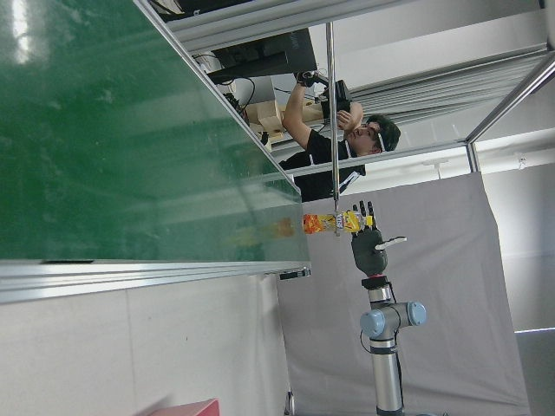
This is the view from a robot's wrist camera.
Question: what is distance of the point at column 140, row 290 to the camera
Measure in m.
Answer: Its depth is about 0.69 metres.

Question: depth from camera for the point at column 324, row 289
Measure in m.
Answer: Roughly 1.73 metres.

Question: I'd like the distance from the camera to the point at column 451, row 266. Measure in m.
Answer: The depth is 1.65 metres.

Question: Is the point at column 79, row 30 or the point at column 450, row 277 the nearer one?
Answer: Should be the point at column 79, row 30.

